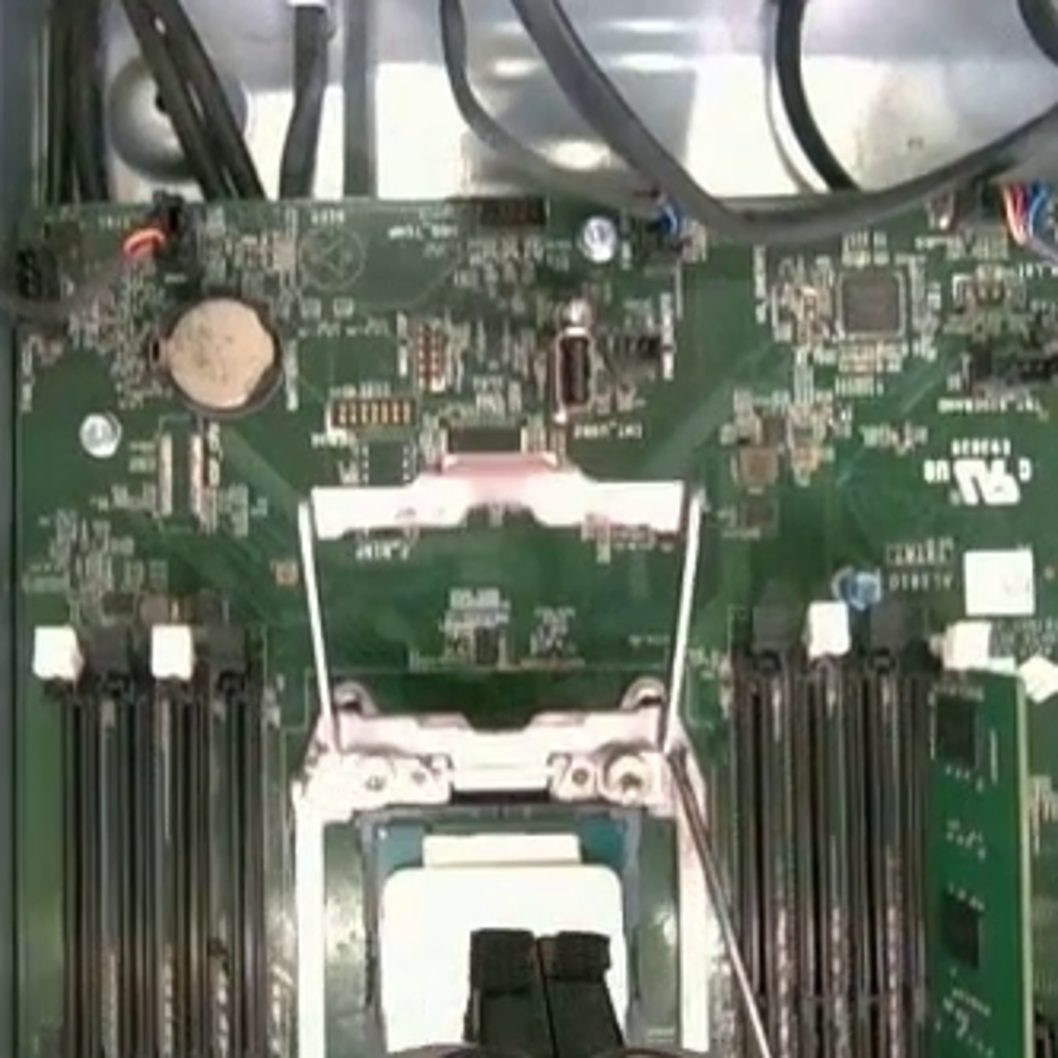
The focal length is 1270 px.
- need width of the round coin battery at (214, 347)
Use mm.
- 24 mm
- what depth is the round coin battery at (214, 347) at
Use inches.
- 9.2 in
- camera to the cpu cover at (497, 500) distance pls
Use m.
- 0.235 m
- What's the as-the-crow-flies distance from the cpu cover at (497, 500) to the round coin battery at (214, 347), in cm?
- 5.9 cm
